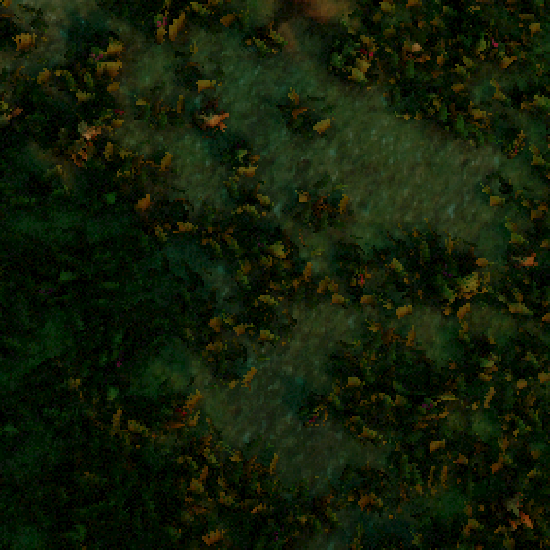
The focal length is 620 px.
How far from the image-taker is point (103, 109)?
7.88 meters

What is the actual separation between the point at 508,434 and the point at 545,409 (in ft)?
2.18

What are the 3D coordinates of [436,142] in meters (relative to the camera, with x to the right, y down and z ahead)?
(2.34, -2.00, 9.21)

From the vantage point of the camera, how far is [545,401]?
987 cm

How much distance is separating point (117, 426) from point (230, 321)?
77.4 inches

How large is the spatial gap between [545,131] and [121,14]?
662 centimetres

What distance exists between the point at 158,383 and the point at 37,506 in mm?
1968

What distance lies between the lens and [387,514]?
31.0ft

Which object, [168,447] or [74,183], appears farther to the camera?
[168,447]

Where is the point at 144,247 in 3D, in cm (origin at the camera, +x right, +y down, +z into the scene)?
(-178, -40, 826)

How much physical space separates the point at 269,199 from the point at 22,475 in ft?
15.1

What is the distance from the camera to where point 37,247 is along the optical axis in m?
7.61

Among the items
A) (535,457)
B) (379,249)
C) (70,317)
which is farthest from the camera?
(535,457)

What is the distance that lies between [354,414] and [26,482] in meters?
4.41

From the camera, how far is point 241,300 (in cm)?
880

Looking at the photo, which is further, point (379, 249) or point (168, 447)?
point (379, 249)

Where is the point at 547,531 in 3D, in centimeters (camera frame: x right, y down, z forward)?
(373, 346, 974)

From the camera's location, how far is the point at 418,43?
9.06 meters

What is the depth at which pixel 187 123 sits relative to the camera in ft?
27.6

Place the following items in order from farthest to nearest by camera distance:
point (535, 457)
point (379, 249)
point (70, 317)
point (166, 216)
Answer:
point (535, 457), point (379, 249), point (166, 216), point (70, 317)

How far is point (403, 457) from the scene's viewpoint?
30.8ft

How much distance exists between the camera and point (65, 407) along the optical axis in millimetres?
7813
